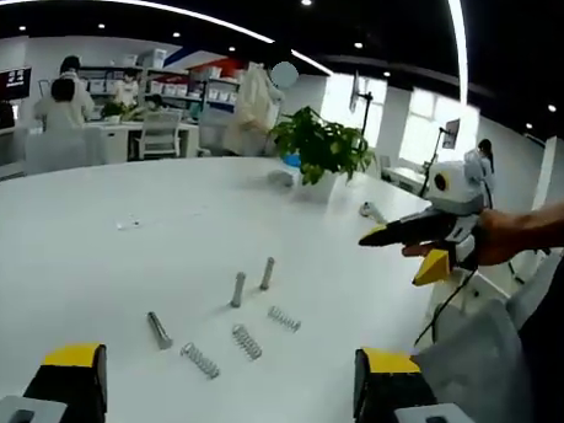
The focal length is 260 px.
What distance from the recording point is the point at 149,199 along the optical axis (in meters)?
0.659

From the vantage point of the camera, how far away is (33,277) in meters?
0.267

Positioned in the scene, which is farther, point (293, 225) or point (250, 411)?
point (293, 225)

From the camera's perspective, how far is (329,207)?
957 millimetres

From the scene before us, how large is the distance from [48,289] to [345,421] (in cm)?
45.3

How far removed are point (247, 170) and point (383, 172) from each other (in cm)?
269.2

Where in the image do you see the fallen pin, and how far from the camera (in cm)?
[159,330], 27.8 cm

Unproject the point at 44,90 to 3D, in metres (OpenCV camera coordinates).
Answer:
(-4.330, -2.522, 2.997)

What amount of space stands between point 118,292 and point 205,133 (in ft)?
7.288

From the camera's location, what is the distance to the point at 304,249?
59.2 centimetres

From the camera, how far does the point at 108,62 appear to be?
3.729 m

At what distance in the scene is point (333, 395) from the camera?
25.2 centimetres

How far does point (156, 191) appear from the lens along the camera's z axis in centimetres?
73.2

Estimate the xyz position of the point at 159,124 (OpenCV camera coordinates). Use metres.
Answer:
(-1.414, -1.064, 2.724)

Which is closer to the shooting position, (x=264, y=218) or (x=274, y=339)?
(x=274, y=339)

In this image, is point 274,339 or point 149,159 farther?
point 149,159

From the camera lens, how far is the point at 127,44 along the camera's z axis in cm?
383.4

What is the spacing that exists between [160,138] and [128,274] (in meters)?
2.878
